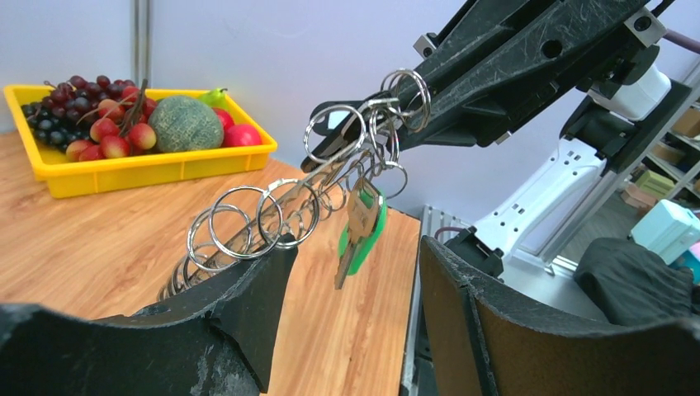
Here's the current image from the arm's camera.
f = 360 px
The spot at pixel [640, 185] and the spot at pixel [680, 240]: which one is nearer to the camera? Answer in a sentence.

It looks like the spot at pixel [680, 240] is nearer.

Quick one: how much further out is the spot at pixel [73, 21] than the spot at pixel [138, 230]? Roughly is fine. Tell me briefly.

0.12 metres more distance.

Who's closer to the camera, the spot at pixel [219, 86] or the spot at pixel [565, 63]? Answer in a sentence.

It's the spot at pixel [565, 63].

The spot at pixel [291, 77] closer than 1.3 metres to the lens? (Y/N)

Y.

How far from the spot at pixel [291, 77] is the spot at pixel [219, 86]? Roughly is fine. Tell me briefly.

roughly 0.18 metres

